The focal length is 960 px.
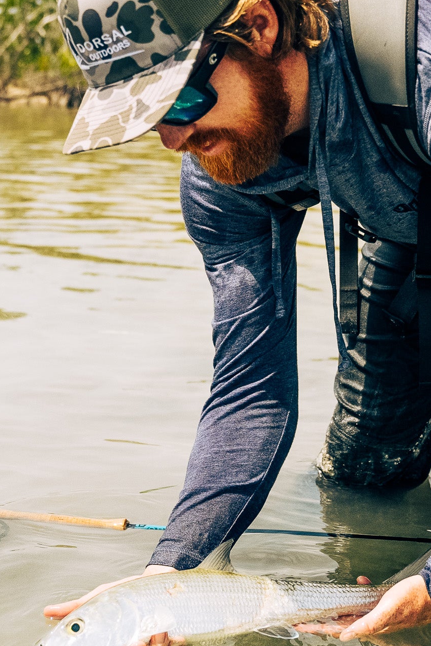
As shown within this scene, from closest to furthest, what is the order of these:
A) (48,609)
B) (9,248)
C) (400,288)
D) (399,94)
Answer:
1. (399,94)
2. (48,609)
3. (400,288)
4. (9,248)

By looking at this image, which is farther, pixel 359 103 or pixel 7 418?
pixel 7 418

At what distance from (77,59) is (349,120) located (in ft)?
2.44

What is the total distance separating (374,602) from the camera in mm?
2720

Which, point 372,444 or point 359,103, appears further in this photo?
point 372,444

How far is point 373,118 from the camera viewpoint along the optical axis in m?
2.45

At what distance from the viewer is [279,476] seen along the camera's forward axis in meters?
4.30

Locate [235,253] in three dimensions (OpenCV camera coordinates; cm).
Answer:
(6, -22, 308)

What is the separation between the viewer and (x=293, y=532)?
3.56 m

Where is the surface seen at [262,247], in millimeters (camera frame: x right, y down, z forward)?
(150, -238, 3047)

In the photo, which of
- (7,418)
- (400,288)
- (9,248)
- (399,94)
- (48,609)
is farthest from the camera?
(9,248)

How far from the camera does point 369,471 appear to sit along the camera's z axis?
13.5 ft

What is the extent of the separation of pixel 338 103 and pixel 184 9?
0.45m

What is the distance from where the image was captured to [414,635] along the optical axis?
9.38 feet

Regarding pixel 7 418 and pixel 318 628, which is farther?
pixel 7 418

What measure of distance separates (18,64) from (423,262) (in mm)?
46715

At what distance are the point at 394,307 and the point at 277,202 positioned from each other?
3.12 feet

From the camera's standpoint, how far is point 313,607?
8.90 feet

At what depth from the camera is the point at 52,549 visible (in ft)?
11.4

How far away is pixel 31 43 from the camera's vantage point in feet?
154

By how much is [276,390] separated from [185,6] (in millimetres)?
1233

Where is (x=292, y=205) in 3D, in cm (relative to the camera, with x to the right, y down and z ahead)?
(24, -36, 298)

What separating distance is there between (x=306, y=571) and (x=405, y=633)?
63 centimetres
